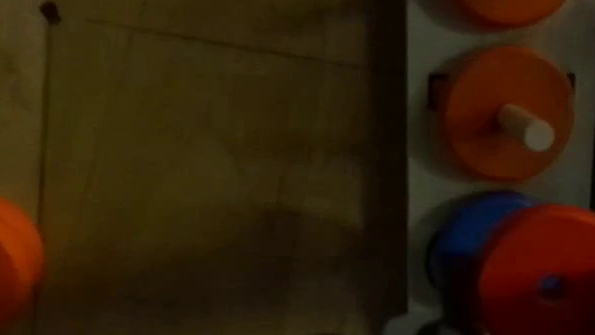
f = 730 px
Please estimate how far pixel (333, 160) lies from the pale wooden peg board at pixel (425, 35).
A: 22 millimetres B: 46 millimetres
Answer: B
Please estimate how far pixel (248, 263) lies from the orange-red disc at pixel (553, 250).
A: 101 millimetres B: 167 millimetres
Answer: A
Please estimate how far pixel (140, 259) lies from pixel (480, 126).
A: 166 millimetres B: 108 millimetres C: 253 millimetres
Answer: B
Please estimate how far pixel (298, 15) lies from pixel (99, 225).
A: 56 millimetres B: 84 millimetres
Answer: B
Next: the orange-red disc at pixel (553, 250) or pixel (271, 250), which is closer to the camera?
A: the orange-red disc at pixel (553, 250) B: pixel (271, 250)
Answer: A
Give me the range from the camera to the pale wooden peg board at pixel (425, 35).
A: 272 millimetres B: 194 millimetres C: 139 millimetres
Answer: B
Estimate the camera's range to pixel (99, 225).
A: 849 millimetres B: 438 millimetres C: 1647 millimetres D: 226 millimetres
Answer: D
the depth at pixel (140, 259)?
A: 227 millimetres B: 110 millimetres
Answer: A
